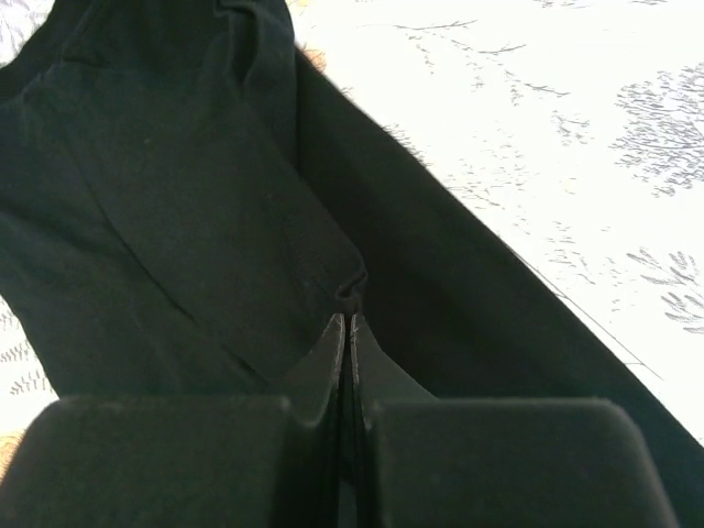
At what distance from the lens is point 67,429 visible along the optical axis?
33mm

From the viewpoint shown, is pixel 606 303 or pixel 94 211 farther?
pixel 94 211

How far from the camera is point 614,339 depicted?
18.8cm

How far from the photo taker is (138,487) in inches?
1.19

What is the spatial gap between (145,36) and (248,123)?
0.283ft

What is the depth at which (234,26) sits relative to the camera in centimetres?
22.0

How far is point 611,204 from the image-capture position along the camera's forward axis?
0.630 feet

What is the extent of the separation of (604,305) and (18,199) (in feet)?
1.002

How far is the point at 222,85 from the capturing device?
0.218 m

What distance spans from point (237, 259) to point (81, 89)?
13.4cm

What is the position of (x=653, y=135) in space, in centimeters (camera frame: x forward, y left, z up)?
(19.1, -13.5, 5.9)

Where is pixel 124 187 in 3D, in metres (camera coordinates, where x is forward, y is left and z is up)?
(0.226, 0.120, 0.043)

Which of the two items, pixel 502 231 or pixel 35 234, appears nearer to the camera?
pixel 502 231

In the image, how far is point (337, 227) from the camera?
0.669 feet

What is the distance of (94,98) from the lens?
234mm

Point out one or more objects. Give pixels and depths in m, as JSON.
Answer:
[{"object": "black t-shirt", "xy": [165, 198], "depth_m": 0.222}]

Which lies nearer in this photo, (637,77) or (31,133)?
(637,77)

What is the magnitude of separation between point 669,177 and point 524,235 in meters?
0.066
